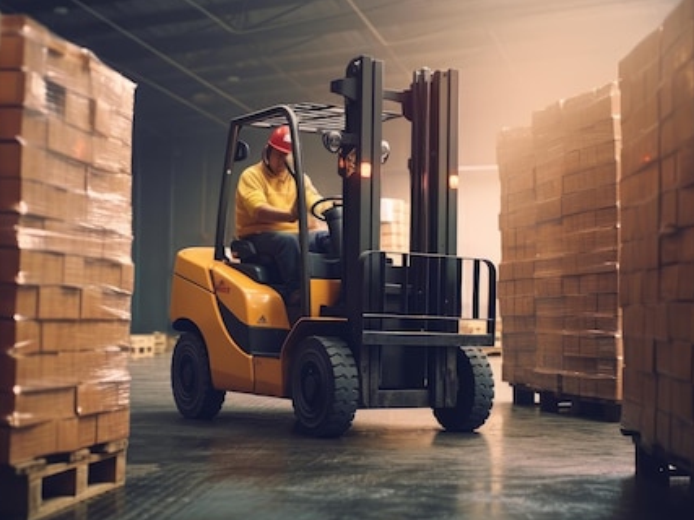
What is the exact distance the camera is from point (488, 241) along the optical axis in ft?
59.8

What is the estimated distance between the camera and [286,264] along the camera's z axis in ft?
22.0

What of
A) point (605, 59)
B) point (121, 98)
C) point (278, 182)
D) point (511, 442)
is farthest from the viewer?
point (605, 59)

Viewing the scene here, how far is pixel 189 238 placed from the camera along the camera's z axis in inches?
848

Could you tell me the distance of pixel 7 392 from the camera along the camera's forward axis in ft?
10.7

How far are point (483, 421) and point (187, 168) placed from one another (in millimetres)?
16331

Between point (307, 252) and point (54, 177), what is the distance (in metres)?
2.99

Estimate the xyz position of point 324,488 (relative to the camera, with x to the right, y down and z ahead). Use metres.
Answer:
(-0.09, 0.95, 4.17)

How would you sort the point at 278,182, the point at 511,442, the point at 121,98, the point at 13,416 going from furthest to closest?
the point at 278,182 → the point at 511,442 → the point at 121,98 → the point at 13,416

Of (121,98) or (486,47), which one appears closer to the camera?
(121,98)

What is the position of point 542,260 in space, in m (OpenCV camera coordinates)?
(1.48, 0.01, 7.58)

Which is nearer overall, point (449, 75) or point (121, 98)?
point (121, 98)

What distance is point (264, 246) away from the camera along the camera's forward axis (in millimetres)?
6887

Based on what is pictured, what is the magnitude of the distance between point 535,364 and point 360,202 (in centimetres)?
233

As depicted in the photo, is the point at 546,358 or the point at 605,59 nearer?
the point at 546,358

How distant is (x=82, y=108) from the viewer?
12.1ft

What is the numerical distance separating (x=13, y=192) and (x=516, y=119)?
14586 mm

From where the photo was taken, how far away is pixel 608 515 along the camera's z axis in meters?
3.63

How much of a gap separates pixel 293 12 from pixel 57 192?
11311 mm

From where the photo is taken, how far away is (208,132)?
852 inches

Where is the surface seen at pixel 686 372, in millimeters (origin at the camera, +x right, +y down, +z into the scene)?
(1218, 405, 3594)

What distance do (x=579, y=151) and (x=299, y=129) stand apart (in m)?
1.99

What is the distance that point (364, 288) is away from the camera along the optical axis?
243 inches
